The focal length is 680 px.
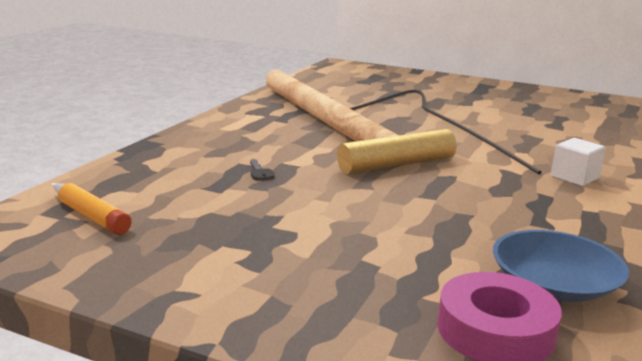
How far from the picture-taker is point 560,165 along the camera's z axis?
593 mm

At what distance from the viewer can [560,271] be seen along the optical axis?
437 millimetres

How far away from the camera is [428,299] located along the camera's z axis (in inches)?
16.08

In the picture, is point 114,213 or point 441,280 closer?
point 441,280

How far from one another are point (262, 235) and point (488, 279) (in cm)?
16.4

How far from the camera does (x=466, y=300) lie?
373 millimetres

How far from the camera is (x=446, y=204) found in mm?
540

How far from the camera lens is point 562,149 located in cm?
58.7

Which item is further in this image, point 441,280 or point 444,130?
point 444,130

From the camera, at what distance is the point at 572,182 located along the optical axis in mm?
588

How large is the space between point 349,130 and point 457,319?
1.087 ft

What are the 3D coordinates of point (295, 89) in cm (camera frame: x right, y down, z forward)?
(-2.8, -10.3, 76.9)

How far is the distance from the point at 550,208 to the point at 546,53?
1.581 ft

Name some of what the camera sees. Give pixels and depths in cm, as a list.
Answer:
- block (577,161): 58.0 cm
- key (261,172): 58.1 cm

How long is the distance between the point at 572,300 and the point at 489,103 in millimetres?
457

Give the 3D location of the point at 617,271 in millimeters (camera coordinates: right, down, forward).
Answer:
(182, 56, 419)

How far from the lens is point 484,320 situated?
1.166 feet

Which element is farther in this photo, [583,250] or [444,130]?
[444,130]
